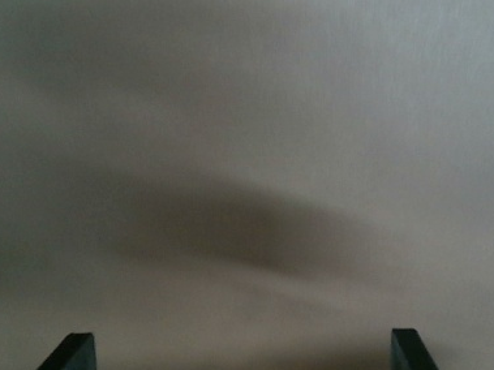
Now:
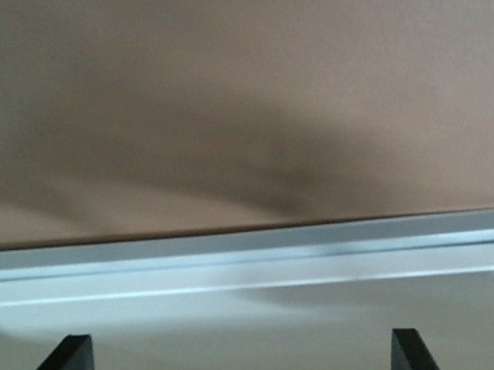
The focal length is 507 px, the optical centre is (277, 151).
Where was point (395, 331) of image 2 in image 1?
on the gripper
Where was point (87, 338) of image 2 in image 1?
on the gripper
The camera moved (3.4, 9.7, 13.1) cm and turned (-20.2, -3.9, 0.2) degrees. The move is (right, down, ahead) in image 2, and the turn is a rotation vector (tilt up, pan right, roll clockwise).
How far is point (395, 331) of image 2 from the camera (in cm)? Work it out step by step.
In image 1: it moves with the camera, so can't triangulate
Estimated depth ~ 14.5 cm
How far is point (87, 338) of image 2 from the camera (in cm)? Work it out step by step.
In image 1: it moves with the camera, so can't triangulate
Estimated depth ~ 14.6 cm
